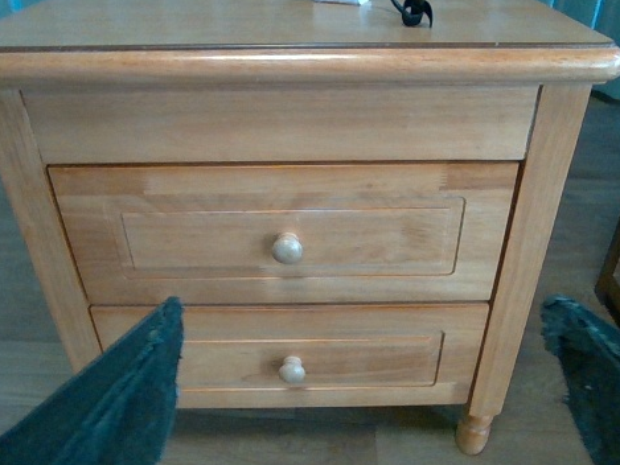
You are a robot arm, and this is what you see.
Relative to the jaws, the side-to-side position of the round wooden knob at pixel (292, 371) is 3.1 cm left.
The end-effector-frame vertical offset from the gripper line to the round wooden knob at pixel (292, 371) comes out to 33.6 cm down.
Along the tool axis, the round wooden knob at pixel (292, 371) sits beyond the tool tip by 27.8 cm.
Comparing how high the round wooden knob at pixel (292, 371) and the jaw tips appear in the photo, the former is lower.
